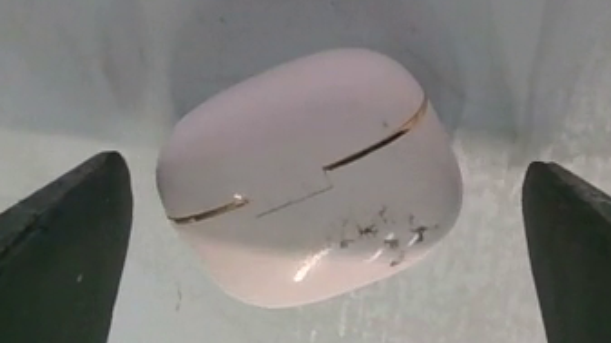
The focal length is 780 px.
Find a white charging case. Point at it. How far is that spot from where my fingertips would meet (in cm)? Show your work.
Where the fingertips would meet: pixel (318, 180), depth ≈ 14.9 cm
White charging case: pixel (307, 167), depth ≈ 13.7 cm
Ahead = object depth - fingertip depth = 13.7 - 14.9 = -1.2 cm
Right of the fingertips ≈ -0.2 cm
Down from the fingertips ≈ -0.4 cm
Distance = √(ahead² + right² + down²) = √((-1.2)² + (-0.2)² + (-0.4)²) = 1.3 cm
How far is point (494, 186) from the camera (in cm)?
16.1
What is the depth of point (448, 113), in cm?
15.4
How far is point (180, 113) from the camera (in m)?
0.157
